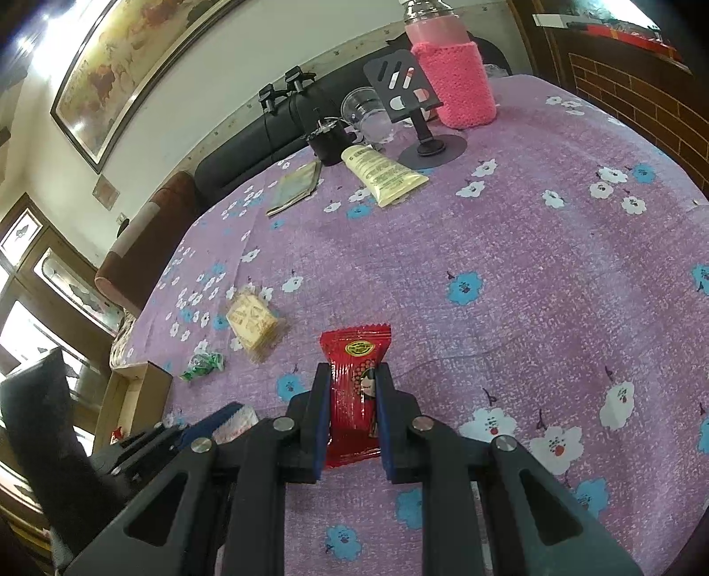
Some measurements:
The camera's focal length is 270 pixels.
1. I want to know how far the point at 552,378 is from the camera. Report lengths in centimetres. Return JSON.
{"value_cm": 9.8}
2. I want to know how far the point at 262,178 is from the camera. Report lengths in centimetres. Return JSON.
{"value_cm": 50.9}
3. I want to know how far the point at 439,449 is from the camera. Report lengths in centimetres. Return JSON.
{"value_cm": 6.4}
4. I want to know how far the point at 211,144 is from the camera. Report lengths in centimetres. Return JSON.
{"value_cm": 137.8}
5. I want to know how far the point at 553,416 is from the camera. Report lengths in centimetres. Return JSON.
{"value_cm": 8.9}
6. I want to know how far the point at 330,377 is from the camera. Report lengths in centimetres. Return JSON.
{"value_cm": 10.6}
